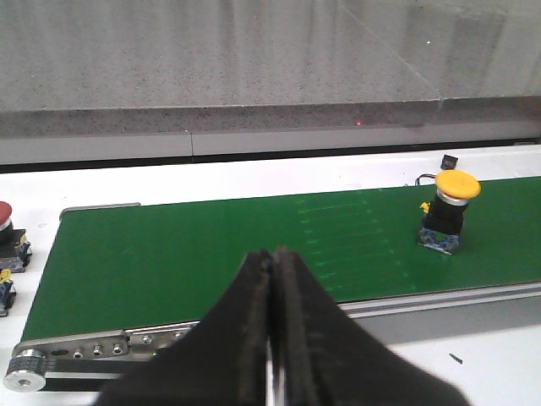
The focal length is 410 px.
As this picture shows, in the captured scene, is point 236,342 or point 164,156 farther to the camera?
point 164,156

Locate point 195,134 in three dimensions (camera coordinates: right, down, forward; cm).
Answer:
(-11.0, -7.3, 60.3)

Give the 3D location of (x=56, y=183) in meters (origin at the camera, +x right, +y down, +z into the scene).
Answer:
(-0.295, -0.002, 0.573)

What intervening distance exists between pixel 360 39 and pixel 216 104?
40.9 cm

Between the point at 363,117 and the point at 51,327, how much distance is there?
478 millimetres

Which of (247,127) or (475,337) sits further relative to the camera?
(247,127)

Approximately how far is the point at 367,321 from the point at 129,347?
8.94 inches

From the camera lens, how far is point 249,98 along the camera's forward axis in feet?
1.961

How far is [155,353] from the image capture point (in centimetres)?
32.6

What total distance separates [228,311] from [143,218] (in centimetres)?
36.2

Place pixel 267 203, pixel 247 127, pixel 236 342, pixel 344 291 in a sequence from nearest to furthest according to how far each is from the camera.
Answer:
pixel 236 342, pixel 344 291, pixel 267 203, pixel 247 127

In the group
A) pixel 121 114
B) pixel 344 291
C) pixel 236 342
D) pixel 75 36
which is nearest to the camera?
pixel 236 342

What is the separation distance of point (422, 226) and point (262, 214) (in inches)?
6.40

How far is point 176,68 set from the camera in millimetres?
670

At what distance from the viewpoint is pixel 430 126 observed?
2.179 feet

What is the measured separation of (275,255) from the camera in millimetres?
120

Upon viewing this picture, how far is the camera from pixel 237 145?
2.066 ft

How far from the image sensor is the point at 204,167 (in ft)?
2.027

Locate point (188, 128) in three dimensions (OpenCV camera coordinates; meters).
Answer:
(-0.117, -0.080, 0.589)

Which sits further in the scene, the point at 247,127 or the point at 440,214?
the point at 247,127

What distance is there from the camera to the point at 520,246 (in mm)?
411

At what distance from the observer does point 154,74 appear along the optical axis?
2.122ft
